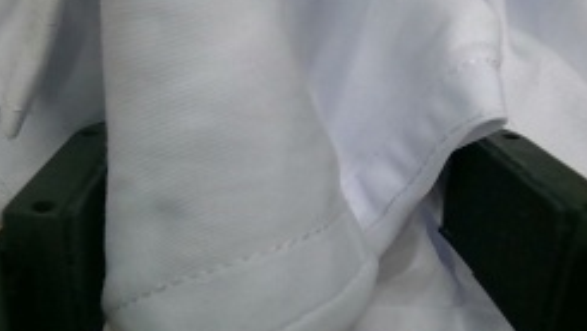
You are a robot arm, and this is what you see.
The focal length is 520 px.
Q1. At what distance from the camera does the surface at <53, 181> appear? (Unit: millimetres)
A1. 65 millimetres

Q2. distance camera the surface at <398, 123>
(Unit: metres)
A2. 0.080 metres

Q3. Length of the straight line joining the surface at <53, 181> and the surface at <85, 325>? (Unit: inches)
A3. 0.7 inches

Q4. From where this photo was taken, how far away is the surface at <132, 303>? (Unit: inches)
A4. 2.3 inches

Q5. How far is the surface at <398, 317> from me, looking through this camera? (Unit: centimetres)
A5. 10.4 centimetres

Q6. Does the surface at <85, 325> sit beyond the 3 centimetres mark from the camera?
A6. Yes

